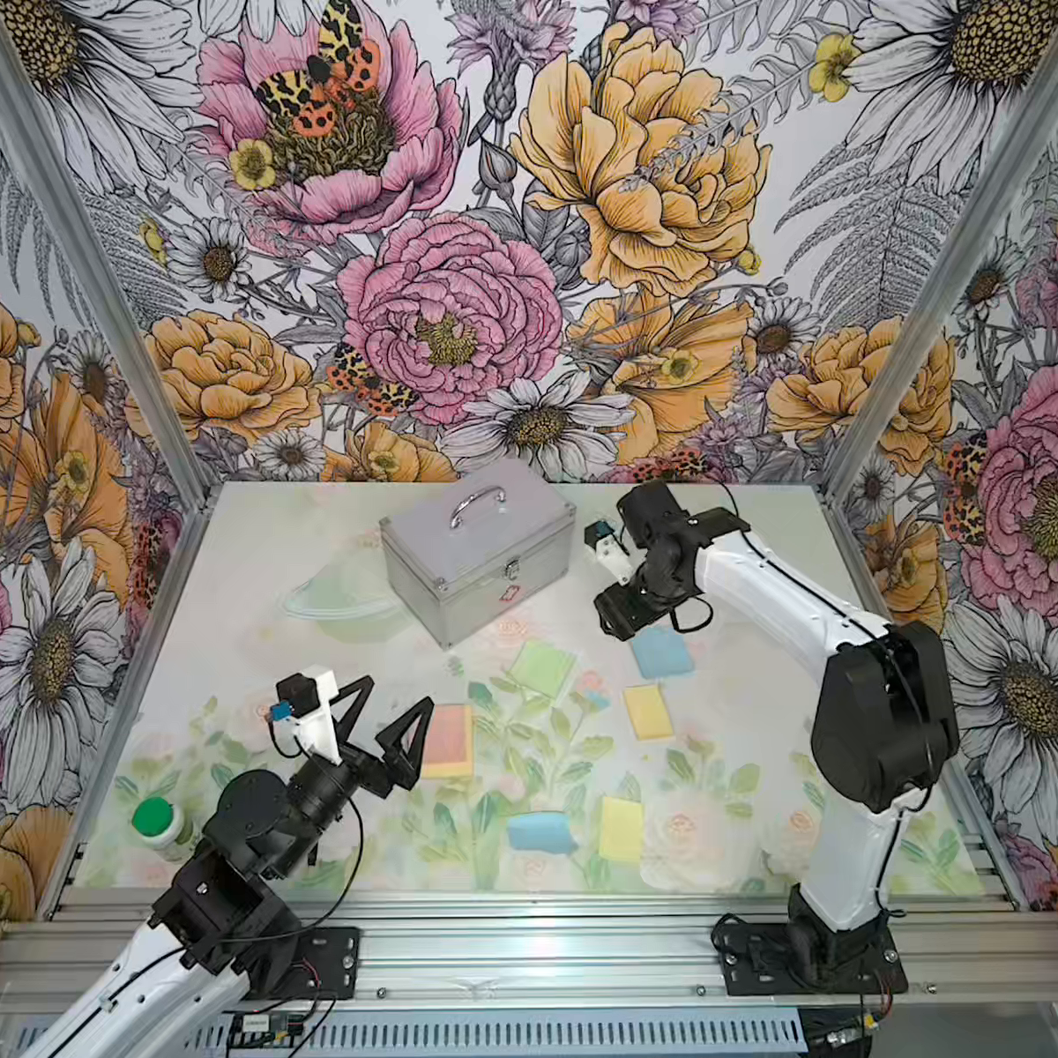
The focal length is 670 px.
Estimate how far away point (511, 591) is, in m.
1.033
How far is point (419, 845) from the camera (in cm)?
84.1
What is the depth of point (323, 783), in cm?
63.9
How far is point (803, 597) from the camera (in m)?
0.572
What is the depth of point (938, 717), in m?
0.521
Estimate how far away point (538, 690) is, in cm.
97.5
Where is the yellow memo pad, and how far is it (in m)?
(622, 835), 0.851 m
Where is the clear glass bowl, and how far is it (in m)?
(357, 599), 1.080 m
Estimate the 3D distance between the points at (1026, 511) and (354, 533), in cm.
96.9
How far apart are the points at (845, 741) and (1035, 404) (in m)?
0.596
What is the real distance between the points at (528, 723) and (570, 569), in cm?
27.9
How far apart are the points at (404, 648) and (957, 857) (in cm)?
77.6
